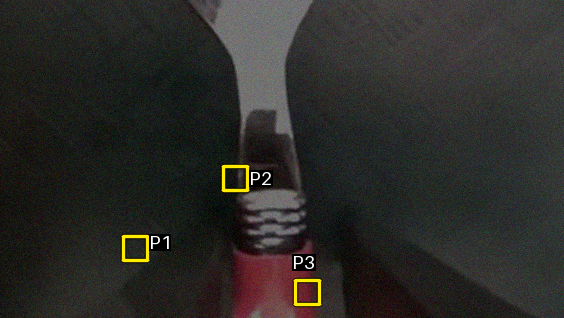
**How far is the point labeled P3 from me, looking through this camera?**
roughly 9.4 cm

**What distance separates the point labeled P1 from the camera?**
roughly 11.0 cm

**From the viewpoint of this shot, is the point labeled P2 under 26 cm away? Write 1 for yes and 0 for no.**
1

